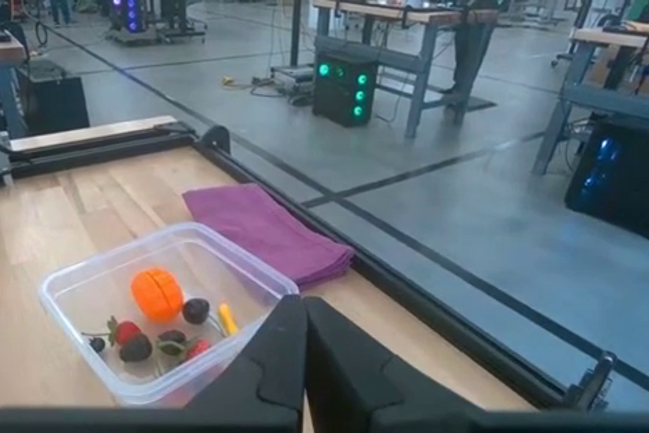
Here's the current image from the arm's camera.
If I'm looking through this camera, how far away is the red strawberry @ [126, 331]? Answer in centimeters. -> 39.7 cm
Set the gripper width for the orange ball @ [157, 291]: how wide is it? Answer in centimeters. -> 4.0 cm
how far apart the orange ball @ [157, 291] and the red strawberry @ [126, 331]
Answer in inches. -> 1.7 in
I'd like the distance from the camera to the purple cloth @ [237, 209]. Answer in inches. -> 23.6 in
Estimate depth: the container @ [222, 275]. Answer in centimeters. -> 45.3 cm
